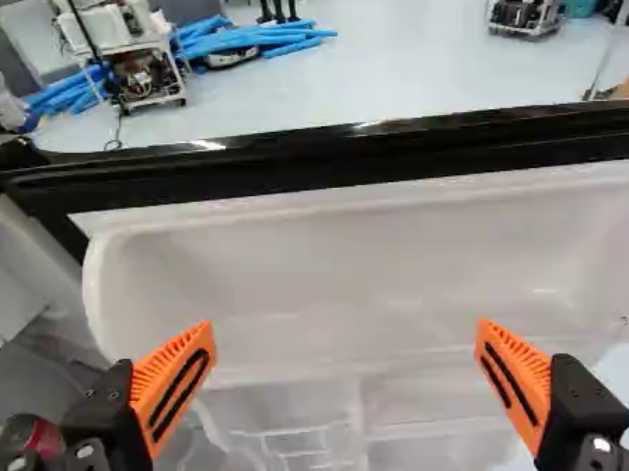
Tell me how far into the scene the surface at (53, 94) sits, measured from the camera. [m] 2.62 metres
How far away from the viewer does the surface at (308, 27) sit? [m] 3.39 metres
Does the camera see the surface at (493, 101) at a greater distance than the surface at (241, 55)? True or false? False
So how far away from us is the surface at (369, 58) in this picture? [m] 2.87 metres
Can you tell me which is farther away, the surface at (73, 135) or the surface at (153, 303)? The surface at (73, 135)
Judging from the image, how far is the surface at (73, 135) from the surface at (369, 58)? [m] 2.27 metres
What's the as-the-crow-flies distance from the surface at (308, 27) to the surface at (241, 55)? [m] 0.79 metres
